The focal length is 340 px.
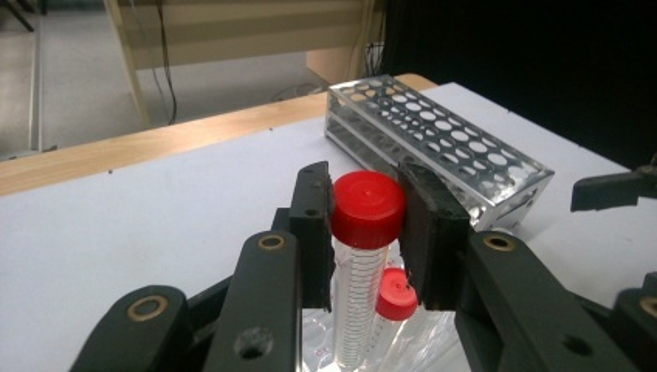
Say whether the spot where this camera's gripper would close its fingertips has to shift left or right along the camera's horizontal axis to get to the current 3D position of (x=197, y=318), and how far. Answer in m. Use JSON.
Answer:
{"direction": "left", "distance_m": 0.036}

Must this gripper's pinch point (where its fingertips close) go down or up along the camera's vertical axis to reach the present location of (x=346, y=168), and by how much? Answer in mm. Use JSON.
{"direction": "up", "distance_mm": 24}

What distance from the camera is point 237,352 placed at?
4.6 centimetres

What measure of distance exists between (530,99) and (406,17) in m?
0.66

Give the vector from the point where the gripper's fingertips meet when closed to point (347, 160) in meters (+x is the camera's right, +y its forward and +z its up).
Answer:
(0.014, 0.317, 0.035)

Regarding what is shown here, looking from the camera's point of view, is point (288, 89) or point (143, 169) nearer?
point (143, 169)

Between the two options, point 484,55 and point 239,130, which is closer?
point 239,130

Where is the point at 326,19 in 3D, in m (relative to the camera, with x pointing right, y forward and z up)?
(-0.012, 1.651, 0.822)

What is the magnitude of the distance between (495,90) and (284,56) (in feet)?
5.89

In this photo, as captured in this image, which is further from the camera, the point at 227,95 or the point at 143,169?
the point at 227,95

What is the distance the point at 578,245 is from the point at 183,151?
1.563ft

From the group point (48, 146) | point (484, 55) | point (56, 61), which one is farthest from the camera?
point (56, 61)

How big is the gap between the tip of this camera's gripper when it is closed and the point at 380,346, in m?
0.09

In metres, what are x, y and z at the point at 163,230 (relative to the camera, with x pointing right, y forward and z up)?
(-0.156, 0.316, -0.041)

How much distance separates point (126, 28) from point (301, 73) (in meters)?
1.26

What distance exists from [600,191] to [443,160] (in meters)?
0.12

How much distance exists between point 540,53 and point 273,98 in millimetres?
1422

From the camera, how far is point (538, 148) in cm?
49.6

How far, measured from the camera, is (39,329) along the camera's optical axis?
9.34 inches

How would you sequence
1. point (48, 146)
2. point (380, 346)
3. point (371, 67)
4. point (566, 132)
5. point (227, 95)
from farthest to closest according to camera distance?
point (227, 95)
point (371, 67)
point (48, 146)
point (566, 132)
point (380, 346)

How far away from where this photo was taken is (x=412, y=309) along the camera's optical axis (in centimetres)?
14.1

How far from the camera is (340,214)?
97 millimetres

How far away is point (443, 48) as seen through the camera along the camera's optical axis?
1.33 meters

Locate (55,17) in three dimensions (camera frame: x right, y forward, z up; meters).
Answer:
(-2.337, 2.853, 1.439)

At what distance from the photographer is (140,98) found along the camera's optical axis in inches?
59.70

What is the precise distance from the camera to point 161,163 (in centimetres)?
39.2

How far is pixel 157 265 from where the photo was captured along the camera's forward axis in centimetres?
28.6
